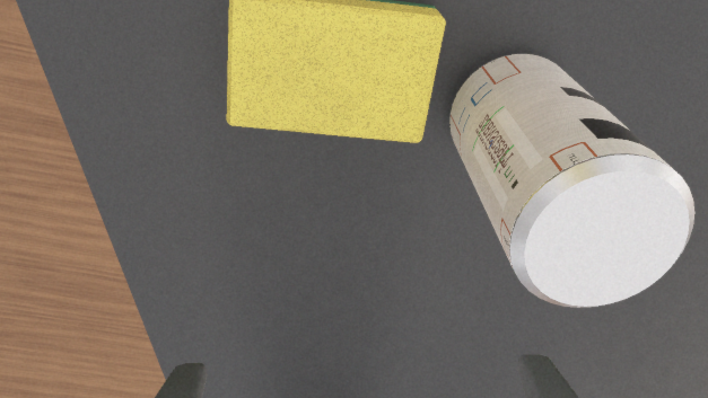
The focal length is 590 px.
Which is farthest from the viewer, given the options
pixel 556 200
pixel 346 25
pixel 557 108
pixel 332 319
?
pixel 332 319

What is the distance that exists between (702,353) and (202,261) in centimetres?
34.7

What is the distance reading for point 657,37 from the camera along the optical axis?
299mm

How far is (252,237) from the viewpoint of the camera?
0.347m

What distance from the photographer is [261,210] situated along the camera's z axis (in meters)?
0.338

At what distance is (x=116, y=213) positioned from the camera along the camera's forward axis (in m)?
0.335

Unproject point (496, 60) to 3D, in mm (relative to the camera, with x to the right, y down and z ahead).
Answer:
(70, -69, 294)

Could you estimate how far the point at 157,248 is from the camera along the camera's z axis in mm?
348

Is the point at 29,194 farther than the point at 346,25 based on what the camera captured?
Yes

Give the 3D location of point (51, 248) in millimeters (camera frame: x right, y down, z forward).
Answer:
(-176, 29, 345)

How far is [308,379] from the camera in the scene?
1.342 ft

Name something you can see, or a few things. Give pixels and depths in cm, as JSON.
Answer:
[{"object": "sponge", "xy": [332, 64], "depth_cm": 27.1}, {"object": "can", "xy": [567, 184], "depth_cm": 19.9}]

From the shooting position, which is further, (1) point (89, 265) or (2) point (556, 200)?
(1) point (89, 265)

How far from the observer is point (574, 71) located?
30.6cm

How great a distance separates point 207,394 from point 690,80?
0.355 meters

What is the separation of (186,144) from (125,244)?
7.6 centimetres

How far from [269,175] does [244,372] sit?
15.4 cm

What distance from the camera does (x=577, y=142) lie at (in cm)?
20.9
